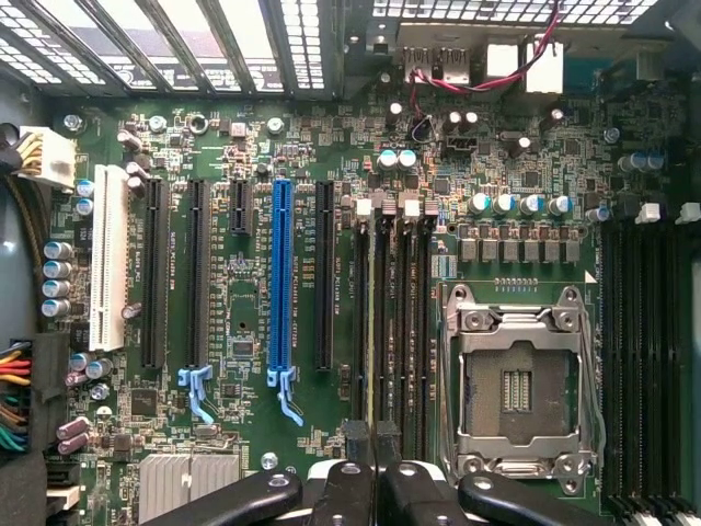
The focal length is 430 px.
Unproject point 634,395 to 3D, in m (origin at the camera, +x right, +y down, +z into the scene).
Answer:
(0.142, 0.063, 0.212)

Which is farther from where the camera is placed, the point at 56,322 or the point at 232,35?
the point at 56,322

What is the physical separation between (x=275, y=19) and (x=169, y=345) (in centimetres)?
15.1

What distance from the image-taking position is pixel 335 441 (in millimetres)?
210

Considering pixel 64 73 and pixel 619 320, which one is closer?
pixel 64 73

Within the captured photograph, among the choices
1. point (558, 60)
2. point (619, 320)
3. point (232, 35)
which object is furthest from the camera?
point (619, 320)

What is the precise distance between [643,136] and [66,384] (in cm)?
30.7

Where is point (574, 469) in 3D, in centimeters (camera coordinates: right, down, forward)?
(10.9, 9.8, 20.7)

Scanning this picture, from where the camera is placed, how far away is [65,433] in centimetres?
19.6

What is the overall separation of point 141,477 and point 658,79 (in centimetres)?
30.1

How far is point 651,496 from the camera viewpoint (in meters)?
0.208

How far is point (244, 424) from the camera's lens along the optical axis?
0.209 meters

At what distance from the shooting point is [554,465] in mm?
207

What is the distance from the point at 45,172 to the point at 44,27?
61mm

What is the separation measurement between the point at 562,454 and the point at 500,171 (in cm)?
14.3

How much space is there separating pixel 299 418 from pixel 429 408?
0.208 ft

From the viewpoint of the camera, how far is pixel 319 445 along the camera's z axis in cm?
21.0

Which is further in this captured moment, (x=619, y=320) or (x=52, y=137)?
(x=619, y=320)

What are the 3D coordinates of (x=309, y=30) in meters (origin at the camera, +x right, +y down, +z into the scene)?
(-0.014, -0.086, 0.155)

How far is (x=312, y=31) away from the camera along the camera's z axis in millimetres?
155

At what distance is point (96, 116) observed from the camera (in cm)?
21.2

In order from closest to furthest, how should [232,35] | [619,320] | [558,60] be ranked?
1. [232,35]
2. [558,60]
3. [619,320]

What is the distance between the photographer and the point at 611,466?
8.26 inches
